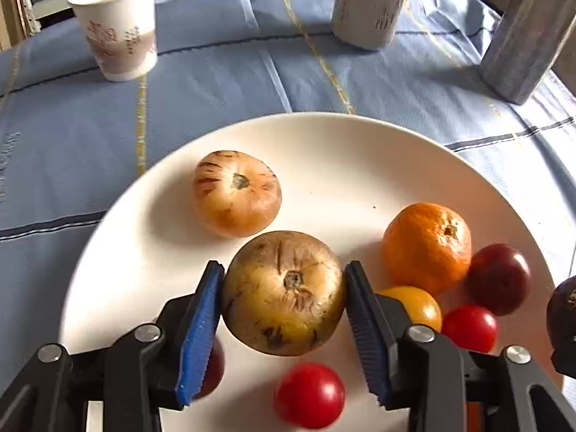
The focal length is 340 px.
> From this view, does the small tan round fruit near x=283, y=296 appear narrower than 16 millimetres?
No
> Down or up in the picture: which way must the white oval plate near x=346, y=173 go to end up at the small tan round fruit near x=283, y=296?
Down
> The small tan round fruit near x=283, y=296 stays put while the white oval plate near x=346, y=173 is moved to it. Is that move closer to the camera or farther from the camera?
Closer
